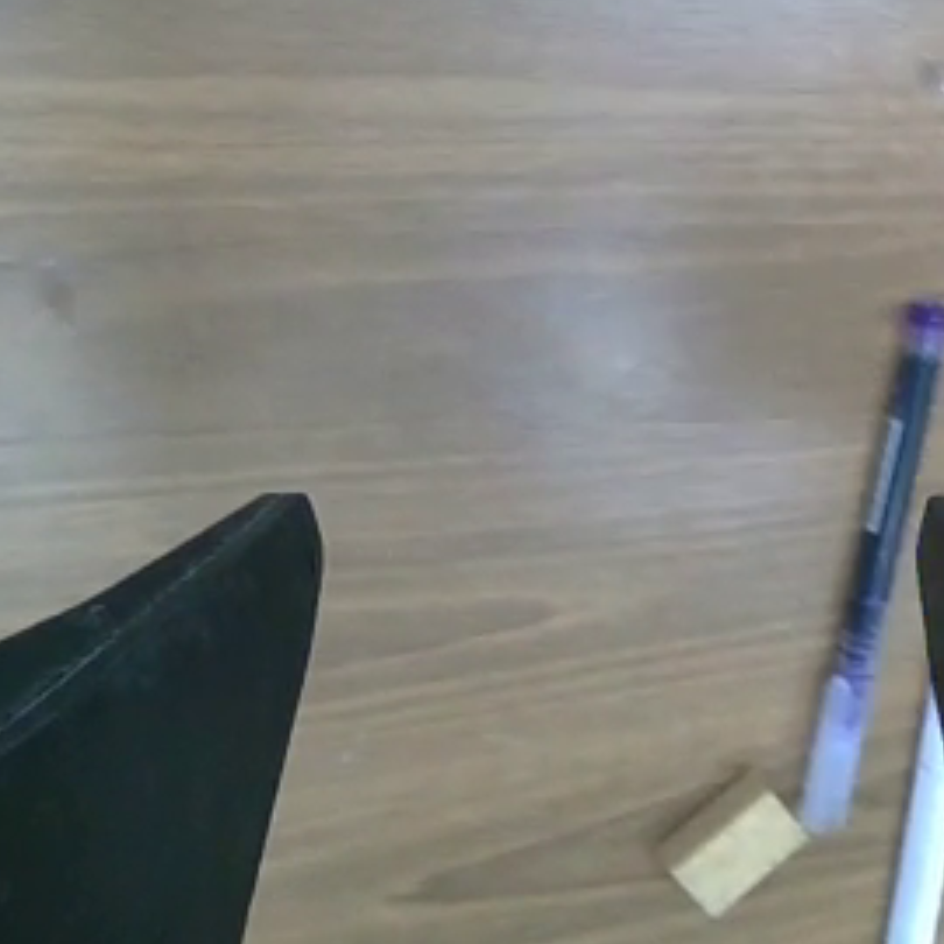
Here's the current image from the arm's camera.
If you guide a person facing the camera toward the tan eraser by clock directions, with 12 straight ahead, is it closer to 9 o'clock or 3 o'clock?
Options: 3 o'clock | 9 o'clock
9 o'clock
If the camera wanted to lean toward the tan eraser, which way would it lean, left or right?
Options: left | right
right
